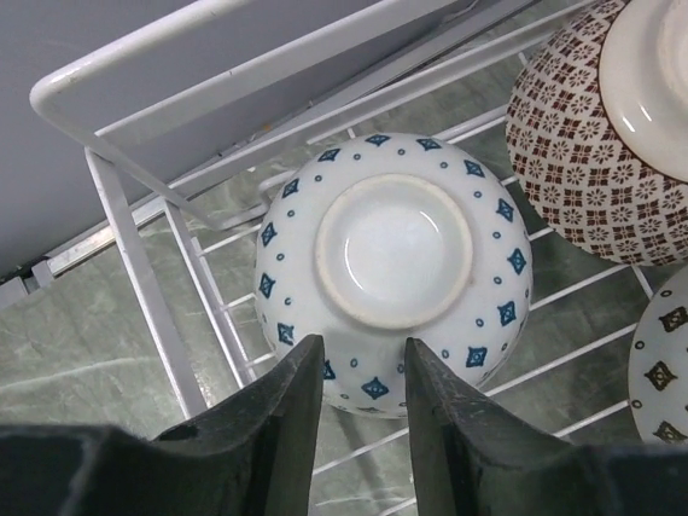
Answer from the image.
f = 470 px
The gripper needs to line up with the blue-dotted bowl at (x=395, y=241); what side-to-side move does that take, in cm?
0.7 centimetres to the right
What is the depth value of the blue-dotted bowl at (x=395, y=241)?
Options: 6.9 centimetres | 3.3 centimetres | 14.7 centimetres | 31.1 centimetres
14.7 centimetres
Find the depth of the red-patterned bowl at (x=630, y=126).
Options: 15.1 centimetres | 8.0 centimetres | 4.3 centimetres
15.1 centimetres
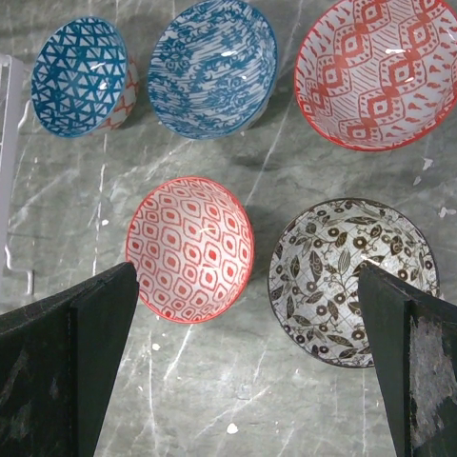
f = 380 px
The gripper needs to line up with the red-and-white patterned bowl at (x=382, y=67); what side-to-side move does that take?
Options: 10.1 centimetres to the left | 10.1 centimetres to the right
10.1 centimetres to the right
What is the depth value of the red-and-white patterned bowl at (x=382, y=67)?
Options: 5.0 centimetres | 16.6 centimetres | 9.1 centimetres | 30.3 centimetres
30.3 centimetres
